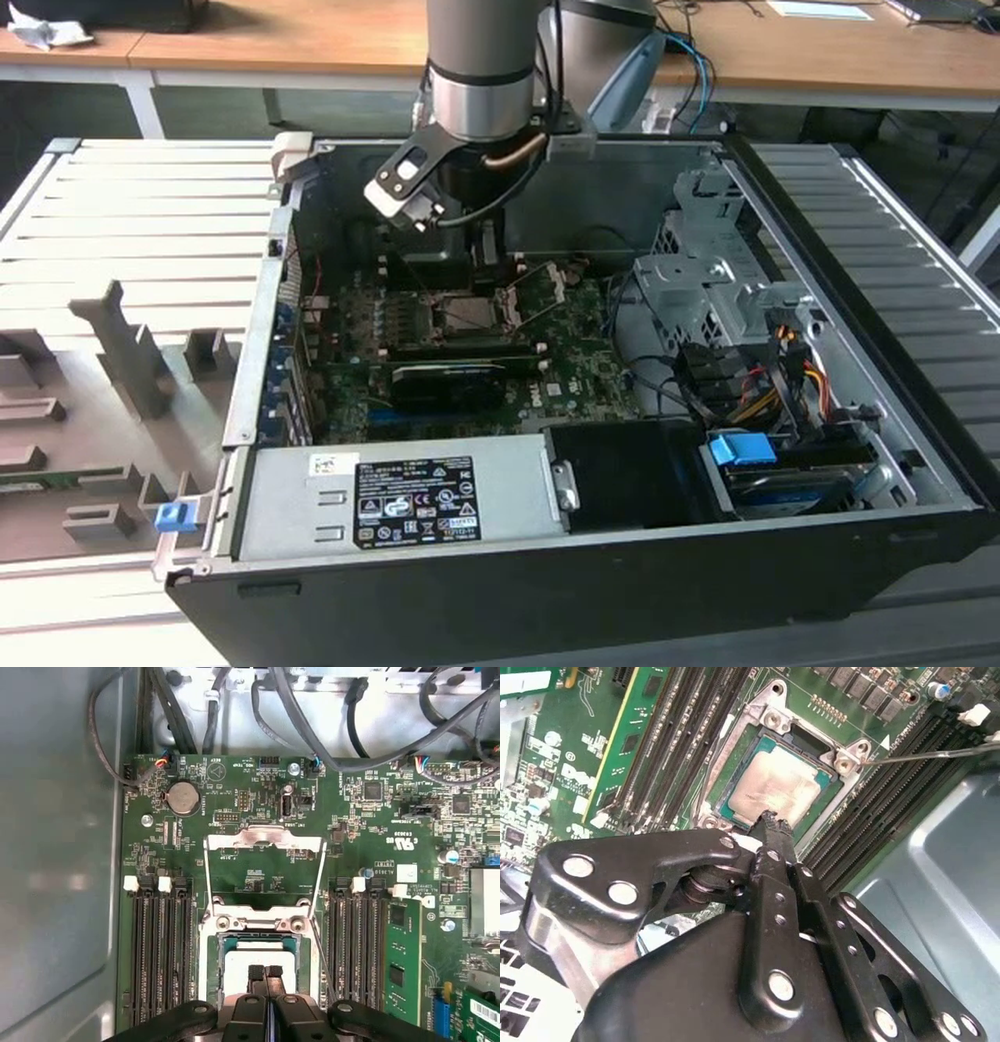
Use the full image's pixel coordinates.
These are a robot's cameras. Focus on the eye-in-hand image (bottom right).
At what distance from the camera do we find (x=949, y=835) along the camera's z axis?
17.8 cm

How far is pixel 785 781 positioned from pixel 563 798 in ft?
0.442

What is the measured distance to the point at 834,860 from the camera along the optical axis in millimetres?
209

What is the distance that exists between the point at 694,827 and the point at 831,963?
133 millimetres

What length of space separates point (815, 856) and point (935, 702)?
0.107 meters

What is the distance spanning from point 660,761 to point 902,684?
0.430 ft

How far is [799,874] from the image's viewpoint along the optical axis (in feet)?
0.398

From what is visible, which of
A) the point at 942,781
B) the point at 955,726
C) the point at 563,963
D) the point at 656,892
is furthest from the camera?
the point at 942,781

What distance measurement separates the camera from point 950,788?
7.21 inches

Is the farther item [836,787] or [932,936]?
[836,787]

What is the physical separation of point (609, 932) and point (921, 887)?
16.8 centimetres

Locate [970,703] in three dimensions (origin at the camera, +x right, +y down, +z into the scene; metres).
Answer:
(0.103, -0.069, 0.143)

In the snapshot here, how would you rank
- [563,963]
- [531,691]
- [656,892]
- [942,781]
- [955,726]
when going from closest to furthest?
[563,963] < [656,892] < [531,691] < [955,726] < [942,781]

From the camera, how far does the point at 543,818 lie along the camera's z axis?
7.71 inches

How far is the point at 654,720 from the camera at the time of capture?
0.524ft

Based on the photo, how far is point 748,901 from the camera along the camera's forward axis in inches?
3.64

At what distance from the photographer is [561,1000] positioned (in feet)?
0.752

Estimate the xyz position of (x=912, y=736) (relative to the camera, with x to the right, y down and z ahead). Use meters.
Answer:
(0.088, -0.063, 0.165)

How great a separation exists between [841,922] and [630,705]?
12.2cm

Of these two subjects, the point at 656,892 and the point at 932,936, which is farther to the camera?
the point at 932,936

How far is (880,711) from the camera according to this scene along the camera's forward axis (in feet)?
0.509

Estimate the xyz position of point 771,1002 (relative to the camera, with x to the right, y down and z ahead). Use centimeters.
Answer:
(0.4, 2.8, 5.7)

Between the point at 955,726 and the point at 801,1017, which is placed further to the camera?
the point at 955,726
